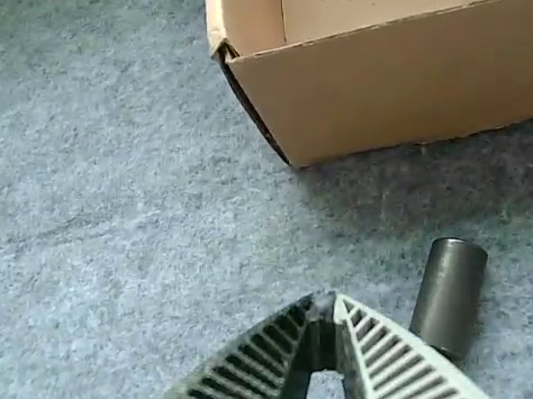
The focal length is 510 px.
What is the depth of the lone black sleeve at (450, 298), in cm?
14.7
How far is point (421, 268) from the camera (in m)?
0.159
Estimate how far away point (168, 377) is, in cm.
16.0
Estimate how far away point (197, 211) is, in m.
0.182
